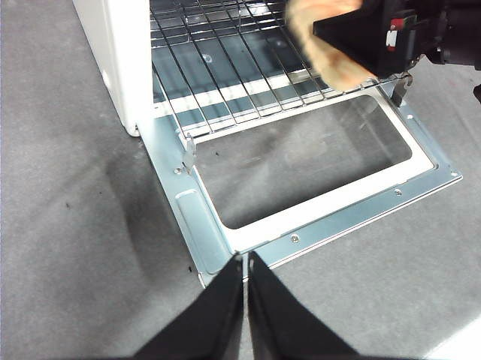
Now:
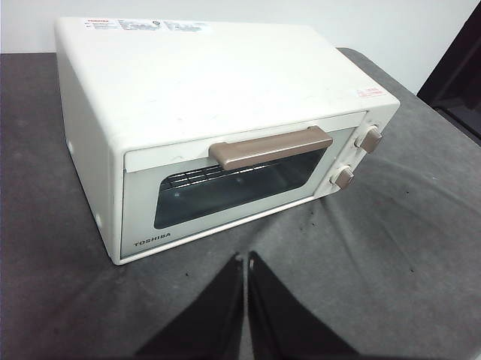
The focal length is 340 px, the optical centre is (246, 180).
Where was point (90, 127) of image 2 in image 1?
out of view
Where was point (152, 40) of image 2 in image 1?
out of view
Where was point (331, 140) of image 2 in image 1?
out of view
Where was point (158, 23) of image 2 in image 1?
out of view
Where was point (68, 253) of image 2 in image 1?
[77, 122]
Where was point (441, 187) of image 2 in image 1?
out of view
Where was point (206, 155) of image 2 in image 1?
out of view
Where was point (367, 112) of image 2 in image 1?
out of view
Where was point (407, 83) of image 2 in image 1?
out of view
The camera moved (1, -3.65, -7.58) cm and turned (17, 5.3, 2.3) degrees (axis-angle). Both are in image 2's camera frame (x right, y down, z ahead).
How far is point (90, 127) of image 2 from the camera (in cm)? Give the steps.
Match in image 1: out of view, so can't triangulate
Depth by eye ≈ 30.8 cm
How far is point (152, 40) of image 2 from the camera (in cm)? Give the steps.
Match in image 1: out of view, so can't triangulate
Depth by eye ≈ 37.5 cm
